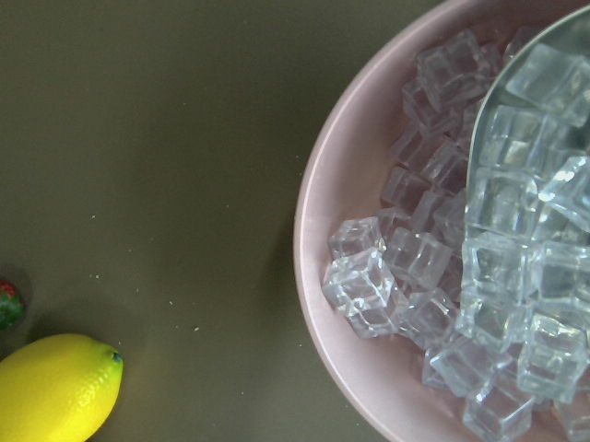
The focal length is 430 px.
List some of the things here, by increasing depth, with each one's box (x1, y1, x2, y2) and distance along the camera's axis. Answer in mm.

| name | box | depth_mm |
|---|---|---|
| clear plastic ice cube | [506, 43, 590, 127] | 155 |
| clear plastic ice cube | [538, 156, 590, 232] | 160 |
| clear plastic ice cube | [479, 105, 570, 180] | 166 |
| clear plastic ice cube | [466, 168, 537, 241] | 170 |
| clear plastic ice cube | [462, 231, 538, 303] | 173 |
| clear plastic ice cube | [518, 310, 587, 403] | 174 |
| clear plastic ice cube | [456, 283, 527, 353] | 179 |
| clear plastic ice cube | [417, 29, 491, 110] | 183 |
| clear plastic ice cube | [463, 369, 535, 442] | 185 |
| clear plastic ice cube | [431, 336, 512, 397] | 192 |
| clear plastic ice cube | [402, 79, 460, 139] | 199 |
| clear plastic ice cube | [384, 227, 452, 289] | 203 |
| clear plastic ice cube | [399, 288, 458, 350] | 208 |
| clear plastic ice cube | [328, 216, 385, 259] | 208 |
| pink bowl | [294, 0, 587, 442] | 211 |
| clear plastic ice cube | [421, 141, 468, 193] | 212 |
| clear plastic ice cube | [382, 166, 431, 214] | 229 |
| yellow lemon | [0, 333, 124, 442] | 237 |
| red and green strawberry | [0, 280, 25, 331] | 274 |

